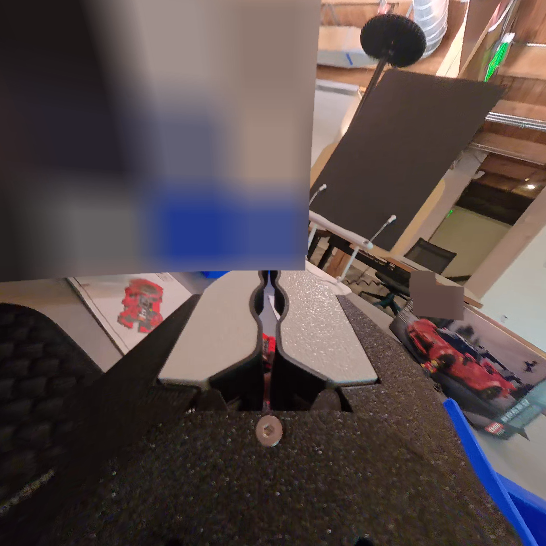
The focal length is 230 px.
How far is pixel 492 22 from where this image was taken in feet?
6.628

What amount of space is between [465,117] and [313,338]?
738mm

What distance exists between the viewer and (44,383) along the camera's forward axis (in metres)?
0.158

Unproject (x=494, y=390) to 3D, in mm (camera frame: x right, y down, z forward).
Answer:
(333, 177, 344)

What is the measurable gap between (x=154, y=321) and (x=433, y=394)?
28.2 cm

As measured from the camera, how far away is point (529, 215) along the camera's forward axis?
12.907 ft

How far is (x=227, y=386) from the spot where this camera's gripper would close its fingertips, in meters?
0.088

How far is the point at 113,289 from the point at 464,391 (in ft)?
1.816

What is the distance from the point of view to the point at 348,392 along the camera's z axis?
2.40 inches

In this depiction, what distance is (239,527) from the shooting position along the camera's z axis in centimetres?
3.8

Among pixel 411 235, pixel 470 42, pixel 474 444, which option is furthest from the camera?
pixel 470 42

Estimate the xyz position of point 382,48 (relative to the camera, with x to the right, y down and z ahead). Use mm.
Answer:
(691, -1414, 1443)

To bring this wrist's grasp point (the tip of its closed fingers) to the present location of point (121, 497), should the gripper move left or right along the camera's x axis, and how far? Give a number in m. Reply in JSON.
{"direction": "left", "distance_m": 0.025}

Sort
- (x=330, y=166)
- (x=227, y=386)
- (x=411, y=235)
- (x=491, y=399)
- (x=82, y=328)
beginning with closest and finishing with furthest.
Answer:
(x=227, y=386) → (x=82, y=328) → (x=491, y=399) → (x=411, y=235) → (x=330, y=166)

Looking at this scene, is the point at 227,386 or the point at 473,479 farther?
the point at 227,386

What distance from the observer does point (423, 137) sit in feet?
1.852

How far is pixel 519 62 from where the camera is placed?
277.7 cm

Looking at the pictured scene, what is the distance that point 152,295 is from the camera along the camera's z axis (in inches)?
12.28

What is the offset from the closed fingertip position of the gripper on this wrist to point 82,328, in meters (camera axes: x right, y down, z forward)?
(-0.188, 0.065, 0.084)

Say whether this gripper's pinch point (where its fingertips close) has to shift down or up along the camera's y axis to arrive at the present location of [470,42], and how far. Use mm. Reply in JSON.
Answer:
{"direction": "up", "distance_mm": 1905}

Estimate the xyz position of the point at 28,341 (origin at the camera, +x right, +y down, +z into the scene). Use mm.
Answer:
(-190, 53, 178)

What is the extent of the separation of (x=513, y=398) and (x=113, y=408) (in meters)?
0.485

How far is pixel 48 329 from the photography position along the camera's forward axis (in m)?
0.193

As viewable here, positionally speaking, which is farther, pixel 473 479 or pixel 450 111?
pixel 450 111

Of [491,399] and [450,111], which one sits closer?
[491,399]

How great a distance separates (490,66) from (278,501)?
4117 millimetres

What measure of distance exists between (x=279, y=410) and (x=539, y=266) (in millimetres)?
4819
